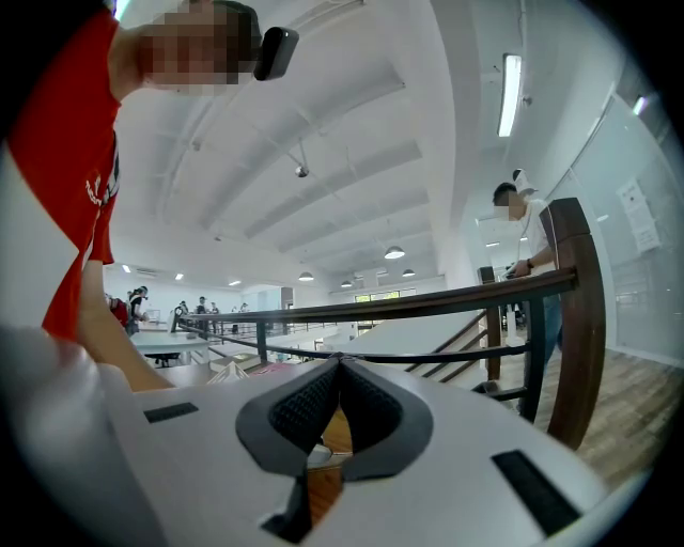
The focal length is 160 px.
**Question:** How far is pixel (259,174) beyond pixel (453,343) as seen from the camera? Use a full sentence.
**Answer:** The depth offset of pixel (259,174) relative to pixel (453,343) is 0.97 metres.

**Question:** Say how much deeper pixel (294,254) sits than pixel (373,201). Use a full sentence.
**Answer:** Pixel (294,254) sits deeper in the scene than pixel (373,201), by 2.21 metres.

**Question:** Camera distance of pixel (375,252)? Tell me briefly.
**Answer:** Pixel (375,252) lies at roughly 6.06 metres from the camera.

